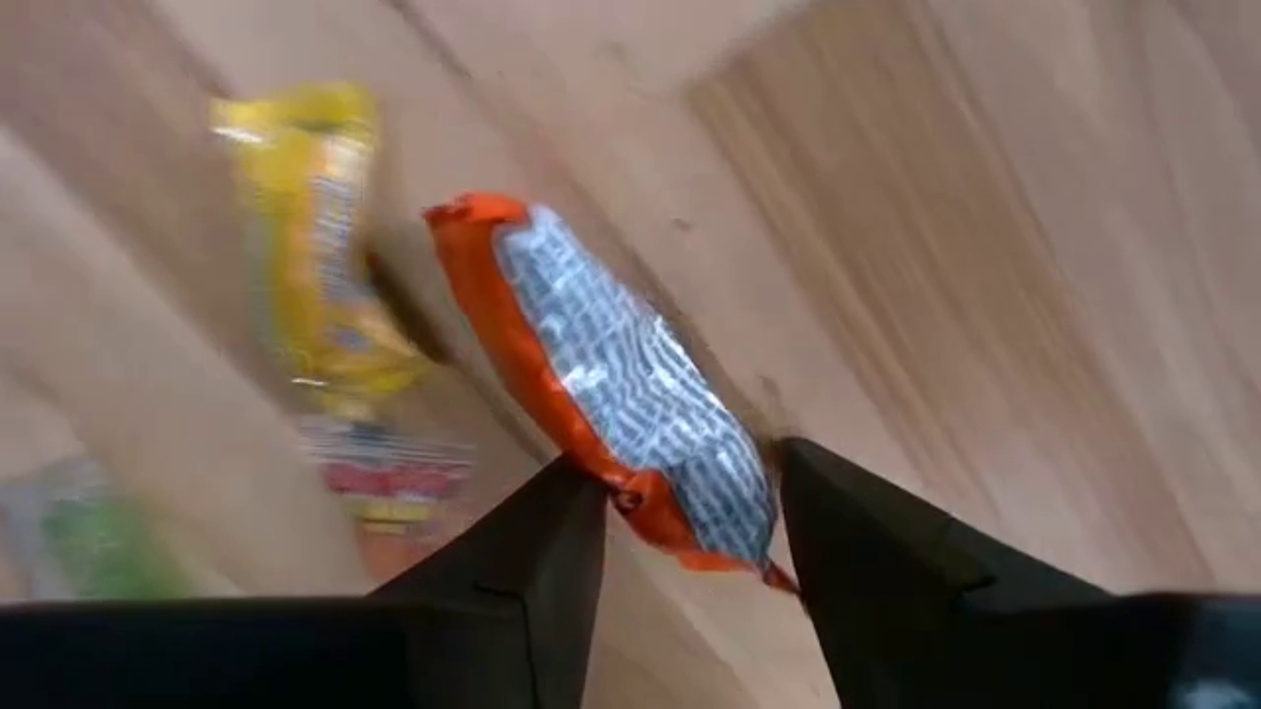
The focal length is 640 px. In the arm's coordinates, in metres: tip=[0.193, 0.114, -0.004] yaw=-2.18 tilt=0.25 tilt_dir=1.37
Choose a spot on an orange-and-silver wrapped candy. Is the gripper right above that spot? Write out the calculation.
Orange-and-silver wrapped candy: pixel (601, 375)
Spot straight below the gripper: (706, 465)
Error right in the image ≈ -0.014 m
Error up in the image ≈ 0.023 m
Image right, in the arm's axes = (cos(yaw), sin(yaw)) = (cos(-2.18), sin(-2.18)) = (-0.572, -0.820)
Image up, in the arm's axes = (-sin(yaw), cos(yaw)) = (0.820, -0.572)
Move = error right × image right + error up × image up = -0.014 × (-0.572, -0.820) + 0.023 × (0.820, -0.572) = (0.027, -0.002) m
New position = tip + move = (0.193, 0.114) + (0.027, -0.002) = (0.220, 0.112) m
Distance to move = √(0.027² + (-0.002)²) = 0.027 m
Lined up (within 0.02 m)? 0.027 ≥ 0.02, so no
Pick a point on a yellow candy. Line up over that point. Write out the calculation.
Yellow candy: pixel (318, 227)
Spot straight below the gripper: (706, 465)
Error right in the image ≈ -0.064 m
Error up in the image ≈ 0.039 m
Image right, in the arm's axes = (cos(yaw), sin(yaw)) = (cos(-2.18), sin(-2.18)) = (-0.572, -0.820)
Image up, in the arm's axes = (-sin(yaw), cos(yaw)) = (0.820, -0.572)
Move = error right × image right + error up × image up = -0.064 × (-0.572, -0.820) + 0.039 × (0.820, -0.572) = (0.069, 0.030) m
New position = tip + move = (0.193, 0.114) + (0.069, 0.030) = (0.262, 0.144) m
Distance to move = √(0.069² + 0.030²) = 0.075 m
Lined up before the move (within 0.02 m)? 0.075 ≥ 0.02, so no
